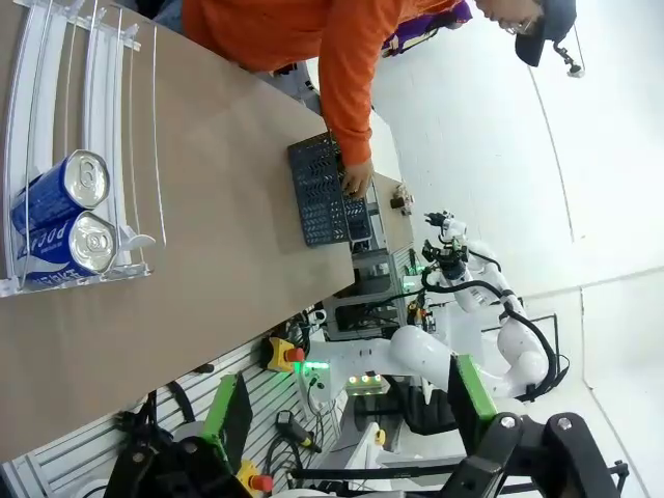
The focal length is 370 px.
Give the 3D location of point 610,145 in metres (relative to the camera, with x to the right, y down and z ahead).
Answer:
(3.195, -1.439, 3.440)

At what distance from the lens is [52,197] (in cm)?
24.1

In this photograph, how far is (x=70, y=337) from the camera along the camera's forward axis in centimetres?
34.5

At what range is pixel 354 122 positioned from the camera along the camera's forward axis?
0.753 metres

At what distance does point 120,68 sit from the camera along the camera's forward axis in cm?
43.9

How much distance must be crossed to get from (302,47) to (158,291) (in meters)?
0.621

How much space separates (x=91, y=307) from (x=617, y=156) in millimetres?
4883

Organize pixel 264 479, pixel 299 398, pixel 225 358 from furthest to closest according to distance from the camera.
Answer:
pixel 299 398
pixel 225 358
pixel 264 479

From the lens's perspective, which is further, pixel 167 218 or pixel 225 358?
pixel 225 358

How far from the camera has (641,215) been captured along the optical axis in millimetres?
3372

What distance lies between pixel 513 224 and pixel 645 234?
172.9 centimetres

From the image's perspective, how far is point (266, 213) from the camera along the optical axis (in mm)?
815

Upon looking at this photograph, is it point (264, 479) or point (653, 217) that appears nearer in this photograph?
point (264, 479)

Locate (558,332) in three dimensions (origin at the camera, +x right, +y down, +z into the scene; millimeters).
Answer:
(2678, 787, 3997)

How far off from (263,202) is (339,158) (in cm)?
24.9

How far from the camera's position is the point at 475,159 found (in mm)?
4223

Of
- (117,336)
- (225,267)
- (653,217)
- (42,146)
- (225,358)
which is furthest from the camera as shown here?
(653,217)

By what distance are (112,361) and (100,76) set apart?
389 millimetres

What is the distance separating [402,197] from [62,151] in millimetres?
3258

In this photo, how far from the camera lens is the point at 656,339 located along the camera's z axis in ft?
11.078

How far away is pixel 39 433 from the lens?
0.909 ft

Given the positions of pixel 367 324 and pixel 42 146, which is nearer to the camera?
pixel 42 146

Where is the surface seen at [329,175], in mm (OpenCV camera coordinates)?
(-25, -236, 939)
